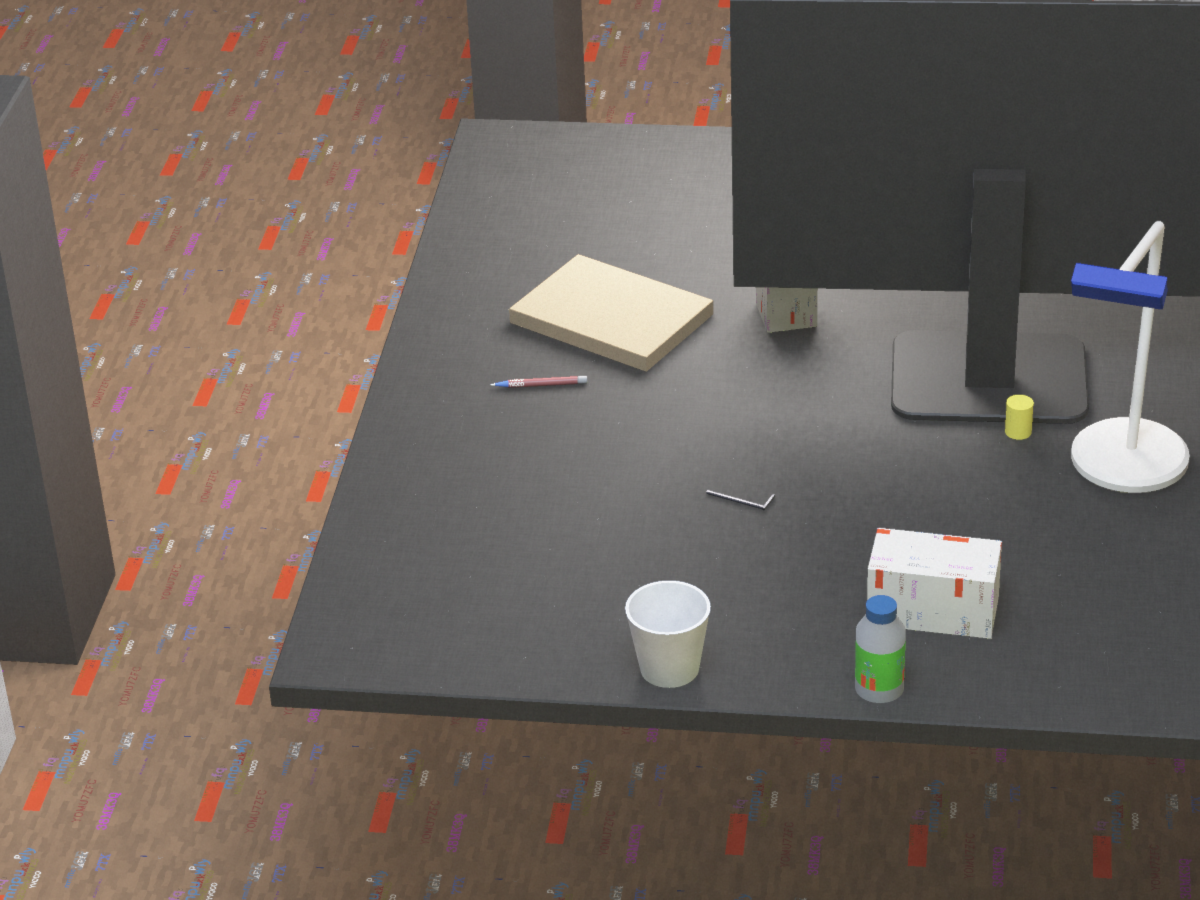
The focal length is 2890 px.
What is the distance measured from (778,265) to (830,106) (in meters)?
0.210

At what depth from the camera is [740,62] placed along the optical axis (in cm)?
308.5

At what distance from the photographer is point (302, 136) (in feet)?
17.215

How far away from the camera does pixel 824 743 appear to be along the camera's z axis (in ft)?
12.688

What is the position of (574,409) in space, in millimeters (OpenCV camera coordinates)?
(-29, -46, 3280)

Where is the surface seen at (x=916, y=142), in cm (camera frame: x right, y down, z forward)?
(34.1, -33.2, 312.1)

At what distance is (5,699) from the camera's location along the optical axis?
3880 mm

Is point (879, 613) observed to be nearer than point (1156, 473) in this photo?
Yes

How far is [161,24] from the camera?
5624 mm

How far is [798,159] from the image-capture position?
3.147 metres

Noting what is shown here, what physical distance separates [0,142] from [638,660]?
1.242m

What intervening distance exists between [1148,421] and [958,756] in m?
0.793

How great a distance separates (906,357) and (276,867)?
107.5 centimetres

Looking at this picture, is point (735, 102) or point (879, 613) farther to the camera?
point (735, 102)

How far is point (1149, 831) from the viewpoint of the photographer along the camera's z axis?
370.8cm

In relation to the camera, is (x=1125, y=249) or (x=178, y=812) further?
(x=178, y=812)

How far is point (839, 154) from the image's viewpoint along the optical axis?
10.298ft
